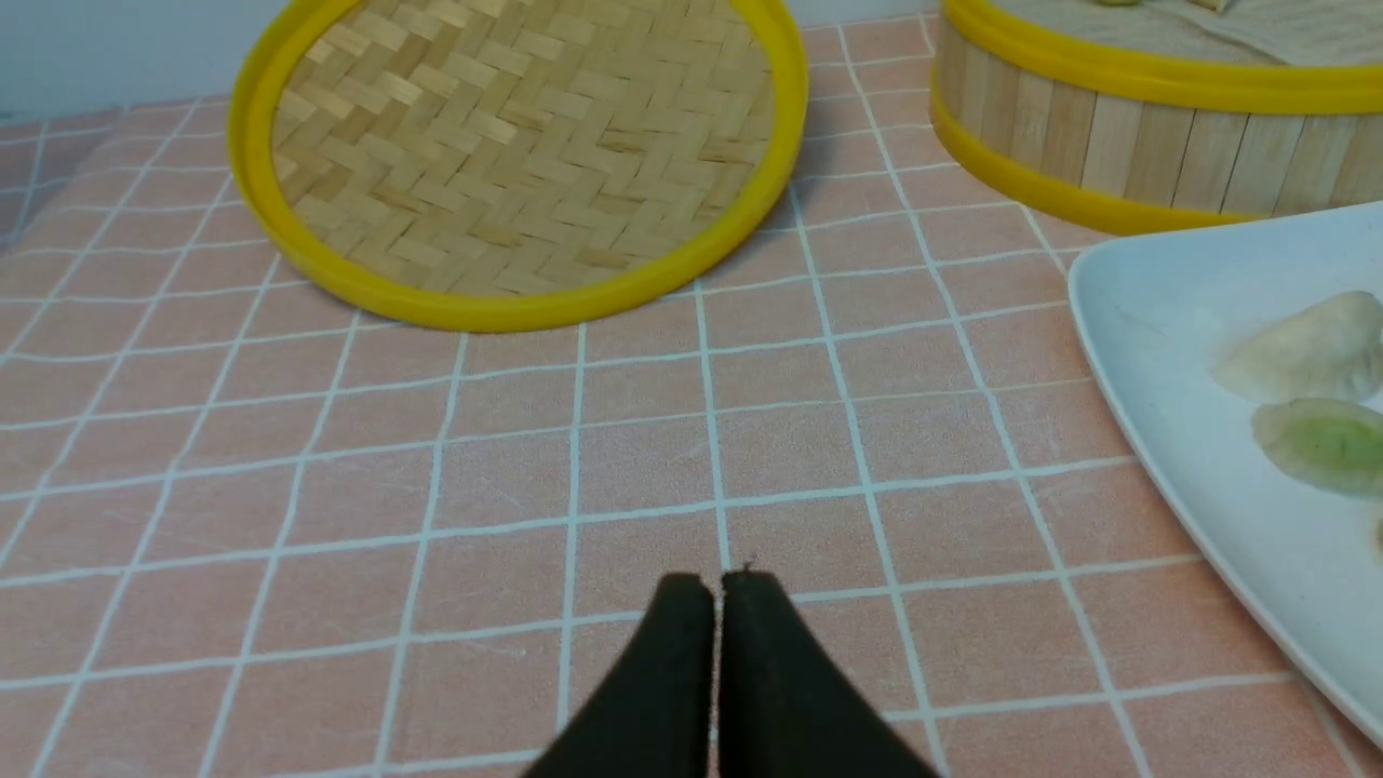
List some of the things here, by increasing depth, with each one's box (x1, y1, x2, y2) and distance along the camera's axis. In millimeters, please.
- dumpling: [1251, 399, 1383, 499]; 287 mm
- dumpling: [1213, 291, 1383, 403]; 309 mm
- white plate: [1069, 203, 1383, 747]; 345 mm
- bamboo steamer basket: [930, 0, 1383, 234]; 386 mm
- yellow woven steamer lid: [228, 0, 807, 332]; 455 mm

